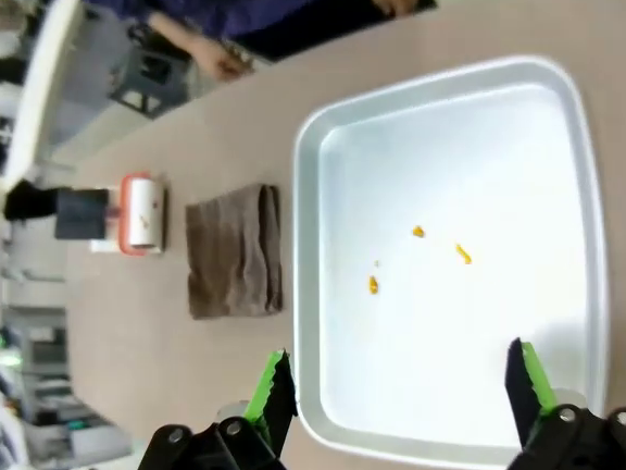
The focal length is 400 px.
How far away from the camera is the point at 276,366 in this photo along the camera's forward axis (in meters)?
0.116

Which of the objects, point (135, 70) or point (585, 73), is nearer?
point (585, 73)

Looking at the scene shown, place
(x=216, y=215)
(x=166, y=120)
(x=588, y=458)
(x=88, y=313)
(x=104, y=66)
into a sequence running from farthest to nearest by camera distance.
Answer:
(x=104, y=66) → (x=88, y=313) → (x=166, y=120) → (x=216, y=215) → (x=588, y=458)

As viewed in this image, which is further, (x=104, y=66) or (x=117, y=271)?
(x=104, y=66)

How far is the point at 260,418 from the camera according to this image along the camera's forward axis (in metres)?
0.096

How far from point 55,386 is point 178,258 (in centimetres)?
194.4

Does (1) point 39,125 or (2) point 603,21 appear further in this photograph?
(1) point 39,125

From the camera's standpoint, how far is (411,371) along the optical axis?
347 millimetres

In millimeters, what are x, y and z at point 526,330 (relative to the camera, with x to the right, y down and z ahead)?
(178, 79, 292)

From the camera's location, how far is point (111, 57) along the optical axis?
2.855 m

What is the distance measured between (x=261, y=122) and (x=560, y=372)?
438mm

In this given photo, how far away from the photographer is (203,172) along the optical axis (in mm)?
553

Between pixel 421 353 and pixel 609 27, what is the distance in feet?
1.187

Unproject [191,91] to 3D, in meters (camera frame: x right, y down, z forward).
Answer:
(-0.665, -0.783, 2.014)

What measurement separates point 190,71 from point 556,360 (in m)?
2.267

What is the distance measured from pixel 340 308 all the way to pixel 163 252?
332mm

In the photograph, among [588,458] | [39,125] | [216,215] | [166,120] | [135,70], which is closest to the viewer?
[588,458]

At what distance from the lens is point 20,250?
3678 millimetres

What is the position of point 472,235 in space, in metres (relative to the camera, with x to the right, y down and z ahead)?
(0.140, 0.000, 0.330)

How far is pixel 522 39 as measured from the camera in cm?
31.2

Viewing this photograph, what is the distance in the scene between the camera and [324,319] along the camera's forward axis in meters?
0.407

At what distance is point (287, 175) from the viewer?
0.460 m

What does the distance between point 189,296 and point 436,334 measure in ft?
1.086
